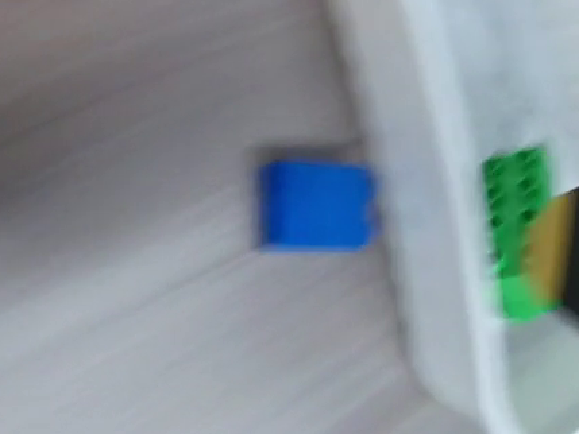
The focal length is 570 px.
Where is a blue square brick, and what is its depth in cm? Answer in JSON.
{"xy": [319, 202], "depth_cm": 20.0}
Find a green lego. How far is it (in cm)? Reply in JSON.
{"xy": [513, 177], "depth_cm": 21.2}
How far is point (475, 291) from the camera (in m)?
0.162
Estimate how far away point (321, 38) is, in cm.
21.6
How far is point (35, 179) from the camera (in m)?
0.184
